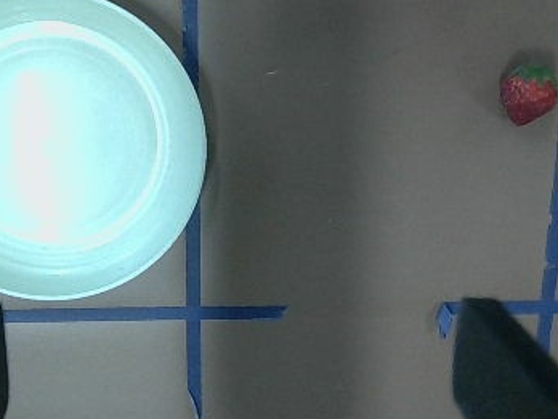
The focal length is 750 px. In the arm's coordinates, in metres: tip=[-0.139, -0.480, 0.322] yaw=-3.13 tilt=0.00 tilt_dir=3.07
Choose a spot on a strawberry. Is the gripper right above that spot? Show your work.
Strawberry: pixel (531, 85)
Spot straight below the gripper: (202, 95)
Gap right in the picture ~ 0.194 m
Gap up in the picture ~ 0.006 m
Picture right, in the arm's axes = (cos(yaw), sin(yaw)) = (cos(-3.13), sin(-3.13)) = (-1.000, -0.012)
Picture up, in the arm's axes = (-sin(yaw), cos(yaw)) = (0.012, -1.000)
Move = gap right * picture right + gap up * picture up = 0.194 * (-1.000, -0.012) + 0.006 * (0.012, -1.000) = (-0.194, -0.008) m
New position = tip + move = (-0.139, -0.480) + (-0.194, -0.008) = (-0.333, -0.488) m
Distance to move = sqrt((-0.194)**2 + (-0.008)**2) = 0.194 m
Lined up (within 0.02 m)? 0.194 >= 0.02, so no
